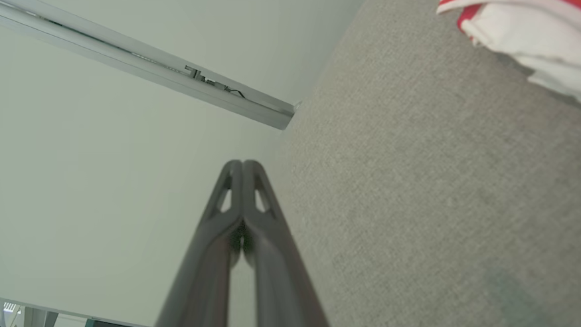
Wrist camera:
The distance from the camera to point (492, 286) is 152 millimetres.
Point (202, 130) has a depth from the camera of 742 millimetres.
Of point (249, 151) and point (457, 86), the one with the larger depth is point (249, 151).
From the lens, point (67, 208) is about 810 millimetres away.
From point (249, 151) to point (42, 22) it is 506 millimetres.
